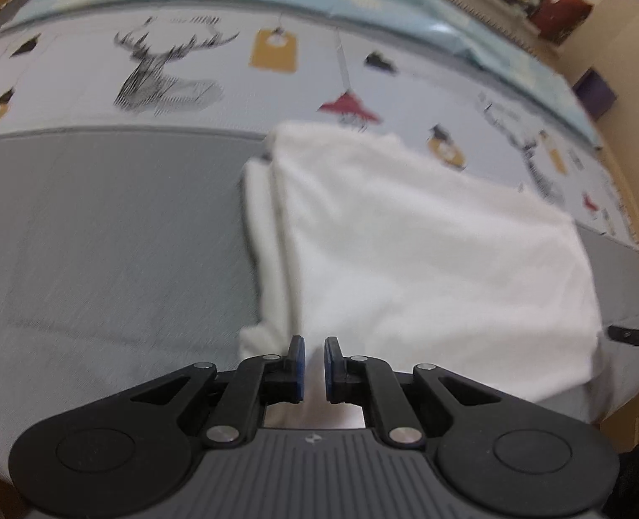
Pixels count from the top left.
From the camera, how far is pixel (x=96, y=85)? Give it in cm. Round it. Return JSON. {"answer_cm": 26}
Compute the depth of pixel (x=231, y=202) in camera coordinates. Give it in cm. Round it. Return JSON. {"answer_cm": 26}
Which is closer to the camera if you compare pixel (x=298, y=492) and pixel (x=139, y=54)? Return JSON. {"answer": "pixel (x=298, y=492)"}
Order pixel (x=182, y=158) and pixel (x=134, y=366) by distance to the camera: which is closest? Return JSON. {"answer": "pixel (x=134, y=366)"}
distance camera pixel (x=268, y=115)
Give it in cm. Round it. Return JSON. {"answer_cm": 32}
